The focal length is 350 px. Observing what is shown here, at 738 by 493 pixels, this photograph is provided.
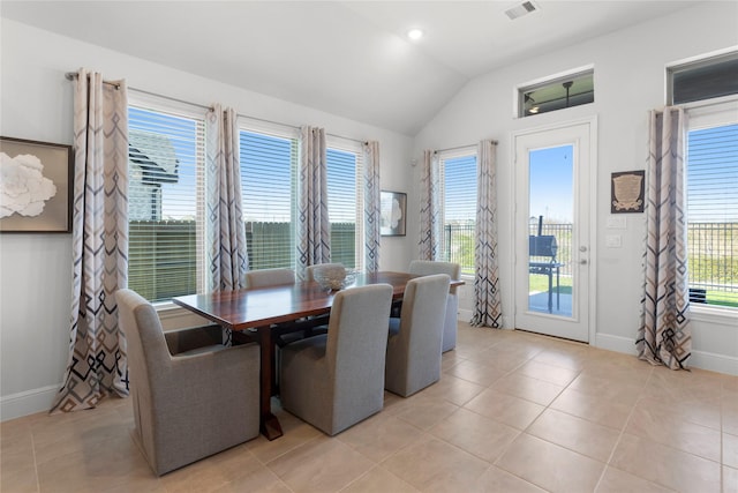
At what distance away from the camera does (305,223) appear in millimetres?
3951

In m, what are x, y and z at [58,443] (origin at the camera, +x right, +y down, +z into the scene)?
(-1.87, 1.18, 2.13)

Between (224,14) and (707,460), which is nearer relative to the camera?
(707,460)

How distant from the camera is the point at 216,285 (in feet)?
10.7

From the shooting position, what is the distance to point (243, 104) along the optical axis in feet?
11.7

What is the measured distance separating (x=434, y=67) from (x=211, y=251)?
330 centimetres

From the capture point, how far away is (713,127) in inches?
125

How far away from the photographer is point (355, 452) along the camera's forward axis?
2023 mm

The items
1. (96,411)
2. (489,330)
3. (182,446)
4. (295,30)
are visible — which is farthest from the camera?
(489,330)

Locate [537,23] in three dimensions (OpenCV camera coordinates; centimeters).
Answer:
(167, -220, 350)

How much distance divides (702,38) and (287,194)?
421 centimetres

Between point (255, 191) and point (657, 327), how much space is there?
4.13 meters

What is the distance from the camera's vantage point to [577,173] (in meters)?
3.96

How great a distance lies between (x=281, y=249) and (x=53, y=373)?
6.95ft

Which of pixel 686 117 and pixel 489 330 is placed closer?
pixel 686 117

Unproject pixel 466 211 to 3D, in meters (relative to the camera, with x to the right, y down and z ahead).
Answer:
(1.36, -0.48, 4.96)

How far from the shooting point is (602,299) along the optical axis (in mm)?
3807

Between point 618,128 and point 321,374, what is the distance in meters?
3.76

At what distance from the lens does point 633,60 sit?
3535 mm

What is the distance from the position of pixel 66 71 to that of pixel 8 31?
1.10ft

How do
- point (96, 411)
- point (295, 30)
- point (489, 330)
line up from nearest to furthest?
1. point (96, 411)
2. point (295, 30)
3. point (489, 330)

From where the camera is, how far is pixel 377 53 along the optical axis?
3.77 meters

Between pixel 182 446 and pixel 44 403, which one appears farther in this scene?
pixel 44 403
